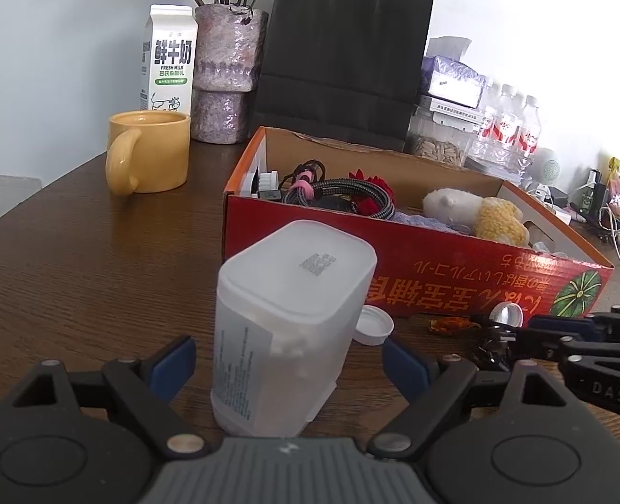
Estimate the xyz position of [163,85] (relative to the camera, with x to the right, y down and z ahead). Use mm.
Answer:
(-216, -250, 453)

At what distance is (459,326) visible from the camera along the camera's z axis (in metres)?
0.222

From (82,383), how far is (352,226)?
0.153 meters

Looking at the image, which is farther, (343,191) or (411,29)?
(411,29)

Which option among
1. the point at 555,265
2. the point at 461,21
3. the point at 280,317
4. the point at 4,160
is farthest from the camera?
the point at 4,160

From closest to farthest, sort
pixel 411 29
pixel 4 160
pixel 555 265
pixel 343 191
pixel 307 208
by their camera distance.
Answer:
pixel 307 208 → pixel 555 265 → pixel 343 191 → pixel 411 29 → pixel 4 160

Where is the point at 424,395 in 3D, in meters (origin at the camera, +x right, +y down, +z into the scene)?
(0.028, 0.035, 0.078)

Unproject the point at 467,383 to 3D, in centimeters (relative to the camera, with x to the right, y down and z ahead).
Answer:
(4.2, 3.4, 8.2)

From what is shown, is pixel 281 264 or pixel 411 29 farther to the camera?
pixel 411 29

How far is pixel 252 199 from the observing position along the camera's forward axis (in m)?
0.187

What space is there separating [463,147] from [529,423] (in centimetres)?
58.5

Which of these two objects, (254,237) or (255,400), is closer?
(255,400)

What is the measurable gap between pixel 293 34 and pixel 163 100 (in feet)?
0.744

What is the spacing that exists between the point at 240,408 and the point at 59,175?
0.847 metres

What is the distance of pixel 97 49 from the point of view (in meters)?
0.552

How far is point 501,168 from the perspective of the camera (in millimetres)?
566

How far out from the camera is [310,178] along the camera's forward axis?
0.302 m

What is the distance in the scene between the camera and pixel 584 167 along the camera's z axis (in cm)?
67.0

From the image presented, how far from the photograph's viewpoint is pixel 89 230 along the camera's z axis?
0.260 meters

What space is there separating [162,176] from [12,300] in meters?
0.213

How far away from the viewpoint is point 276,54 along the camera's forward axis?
49.3 centimetres

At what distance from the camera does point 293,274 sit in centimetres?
11.4

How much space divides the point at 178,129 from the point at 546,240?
16.17 inches
